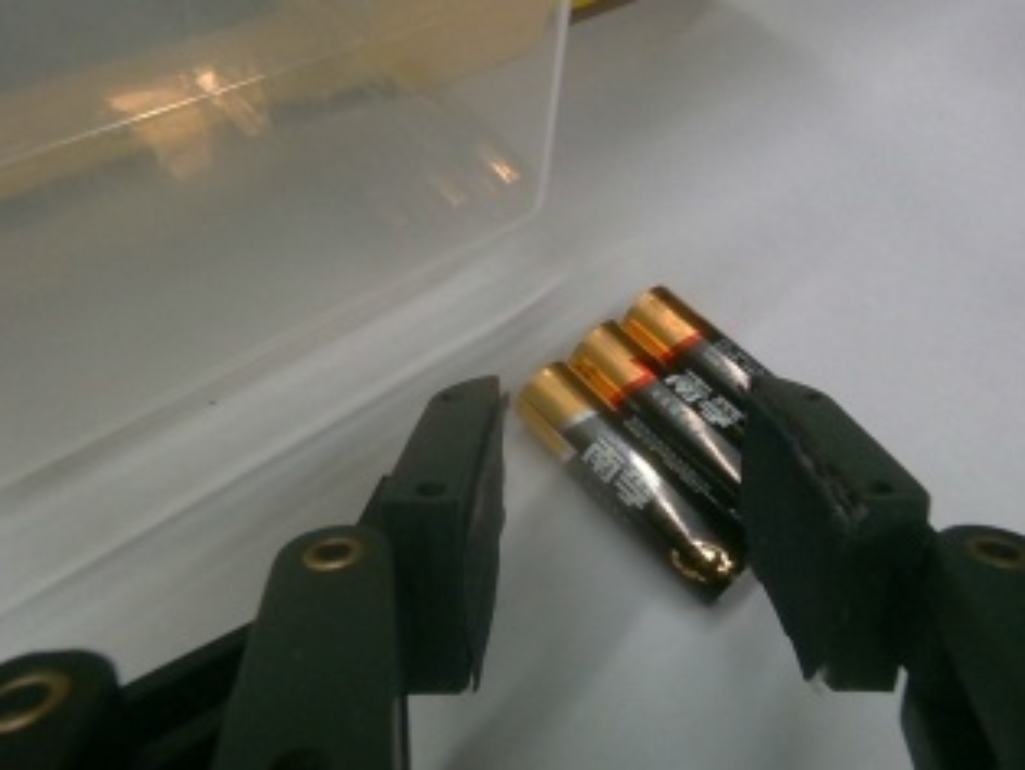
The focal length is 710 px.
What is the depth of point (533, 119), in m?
0.191
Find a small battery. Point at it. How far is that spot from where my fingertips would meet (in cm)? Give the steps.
Where the fingertips would meet: pixel (615, 438), depth ~ 11.4 cm
Small battery: pixel (563, 412), depth ~ 13.0 cm
Forward = object depth - fingertip depth = 13.0 - 11.4 = 1.6 cm
Right of the fingertips ~ -0.8 cm
Down from the fingertips ~ -0.4 cm
Straight-line distance = sqrt(forward**2 + right**2 + down**2) = sqrt(1.6**2 + (-0.8)**2 + (-0.4)**2) = 1.8 cm
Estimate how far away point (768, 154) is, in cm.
19.1
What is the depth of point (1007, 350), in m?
0.158
